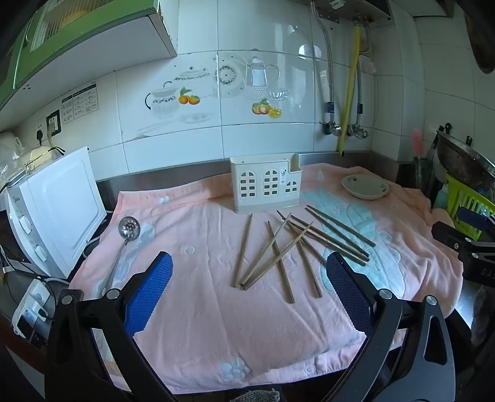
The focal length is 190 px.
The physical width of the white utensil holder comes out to 18.8 cm.
